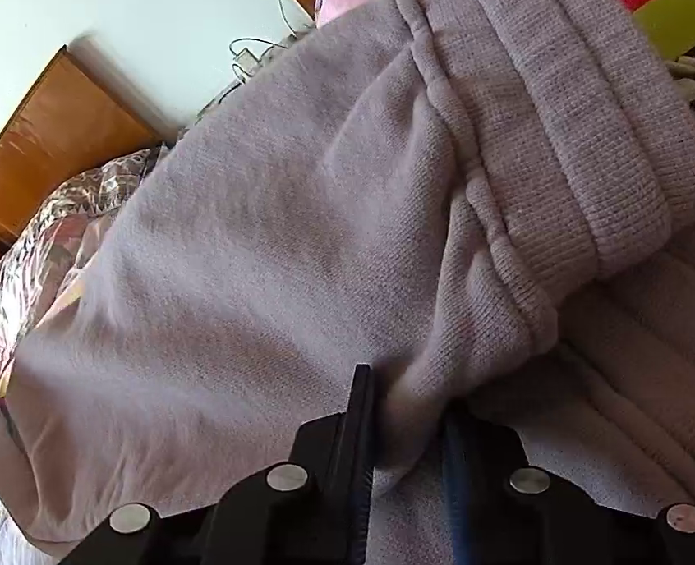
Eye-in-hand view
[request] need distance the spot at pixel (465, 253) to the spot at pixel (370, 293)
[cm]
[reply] around 2.4cm
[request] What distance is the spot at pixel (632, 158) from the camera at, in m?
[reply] around 0.090m
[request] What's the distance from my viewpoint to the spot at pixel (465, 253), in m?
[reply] around 0.101m
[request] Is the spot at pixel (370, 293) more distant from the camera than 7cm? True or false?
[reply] true
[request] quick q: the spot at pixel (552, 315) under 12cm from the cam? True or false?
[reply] true
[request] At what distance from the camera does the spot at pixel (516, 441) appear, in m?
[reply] around 0.090m
